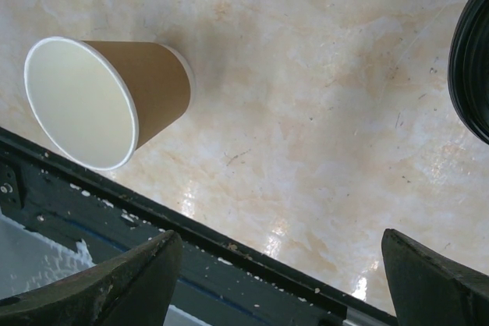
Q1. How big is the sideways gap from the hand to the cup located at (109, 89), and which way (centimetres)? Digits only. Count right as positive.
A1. -10.6

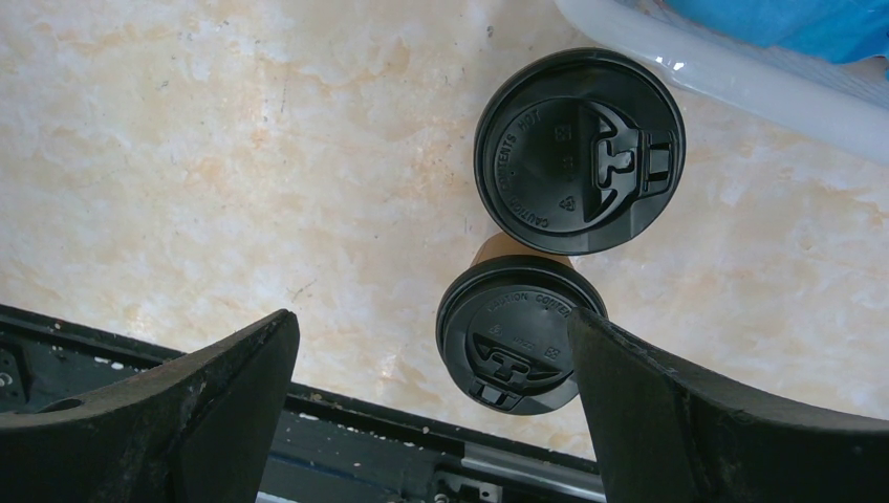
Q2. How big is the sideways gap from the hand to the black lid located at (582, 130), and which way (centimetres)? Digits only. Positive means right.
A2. +6.0

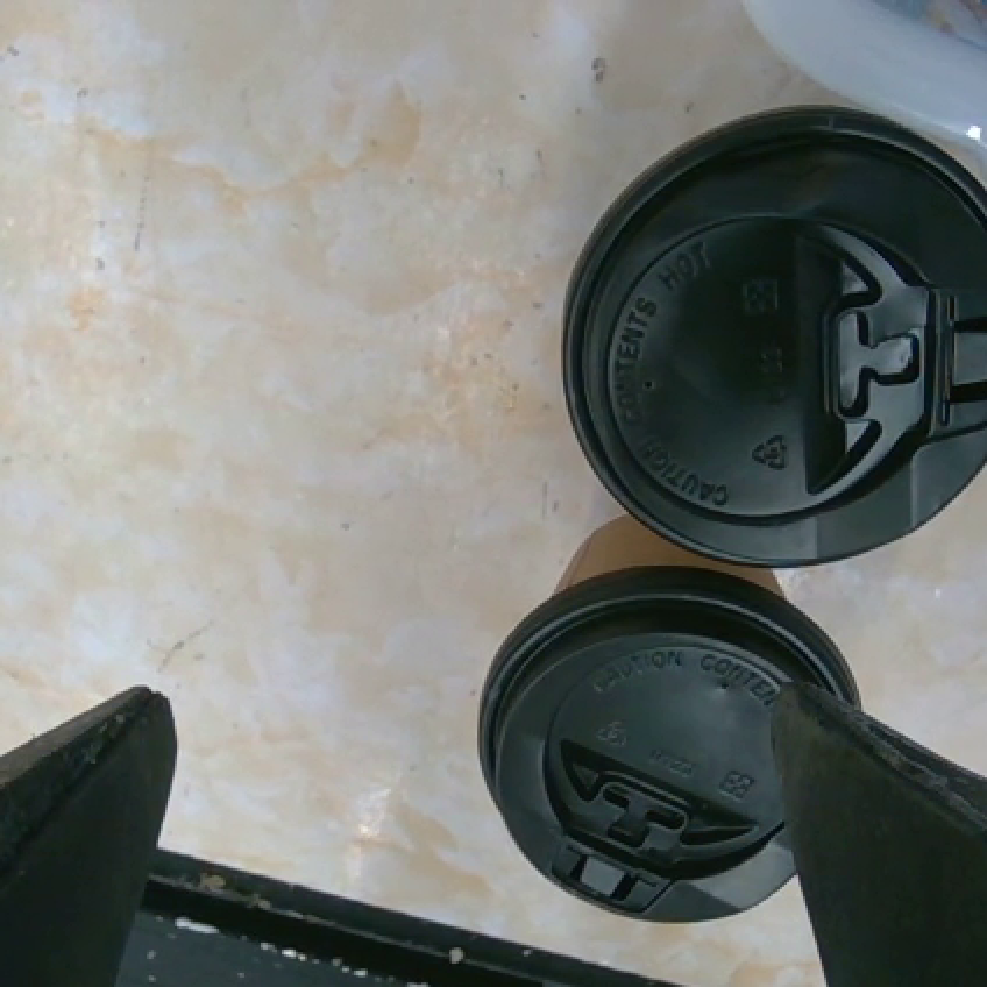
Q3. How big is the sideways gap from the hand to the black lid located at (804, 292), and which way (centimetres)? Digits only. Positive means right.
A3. +6.0

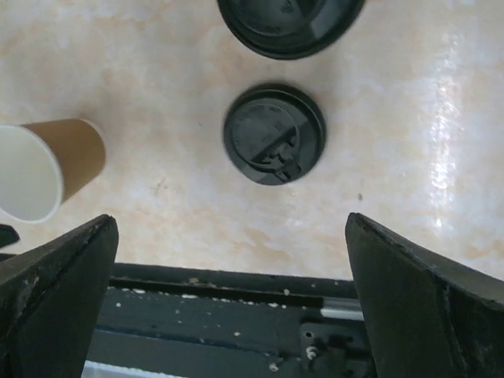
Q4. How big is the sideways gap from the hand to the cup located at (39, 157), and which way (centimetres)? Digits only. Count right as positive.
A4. -15.9

